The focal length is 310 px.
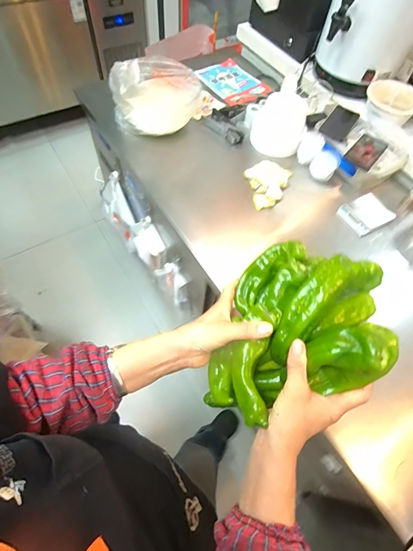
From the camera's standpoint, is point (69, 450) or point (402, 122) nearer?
point (69, 450)

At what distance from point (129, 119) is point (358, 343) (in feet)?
3.012

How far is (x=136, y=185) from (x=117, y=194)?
224 mm

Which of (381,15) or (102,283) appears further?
(102,283)

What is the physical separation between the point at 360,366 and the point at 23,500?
1.054ft

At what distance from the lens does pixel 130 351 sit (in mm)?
394

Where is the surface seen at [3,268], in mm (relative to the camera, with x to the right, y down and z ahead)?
(-1043, -35, 1594)

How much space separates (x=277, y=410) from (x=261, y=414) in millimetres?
19

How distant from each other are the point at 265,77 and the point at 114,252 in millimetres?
1151

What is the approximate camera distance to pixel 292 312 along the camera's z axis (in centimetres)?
38.7

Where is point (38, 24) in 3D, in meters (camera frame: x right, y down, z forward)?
(-0.941, -1.405, 1.735)

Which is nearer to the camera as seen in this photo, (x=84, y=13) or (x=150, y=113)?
(x=150, y=113)

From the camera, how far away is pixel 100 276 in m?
1.744

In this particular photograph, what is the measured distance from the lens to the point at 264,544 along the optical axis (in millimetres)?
290

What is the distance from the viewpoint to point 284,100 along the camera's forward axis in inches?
38.87

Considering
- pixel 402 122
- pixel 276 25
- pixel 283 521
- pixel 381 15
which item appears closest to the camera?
pixel 283 521

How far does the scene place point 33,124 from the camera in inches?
80.91

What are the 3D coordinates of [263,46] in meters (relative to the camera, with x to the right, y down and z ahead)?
(0.224, -0.899, 1.219)

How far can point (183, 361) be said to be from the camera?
40.3 centimetres

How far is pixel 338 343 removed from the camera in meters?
0.348

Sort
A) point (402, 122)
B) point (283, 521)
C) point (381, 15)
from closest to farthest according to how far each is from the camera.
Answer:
1. point (283, 521)
2. point (381, 15)
3. point (402, 122)

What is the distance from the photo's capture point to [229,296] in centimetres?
45.4

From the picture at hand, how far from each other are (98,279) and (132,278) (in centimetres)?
19.0
